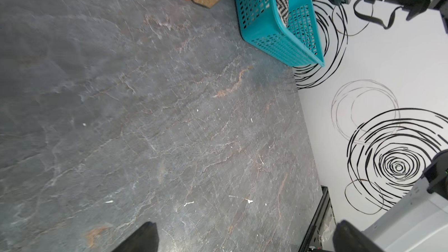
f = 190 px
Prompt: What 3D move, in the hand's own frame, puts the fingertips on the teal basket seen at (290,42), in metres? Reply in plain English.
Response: Measured from the fingertips in the gripper frame, the teal basket seen at (290,42) lies 0.103 m to the right, 0.046 m up and 0.394 m forward.

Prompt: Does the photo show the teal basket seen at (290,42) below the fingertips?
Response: No.

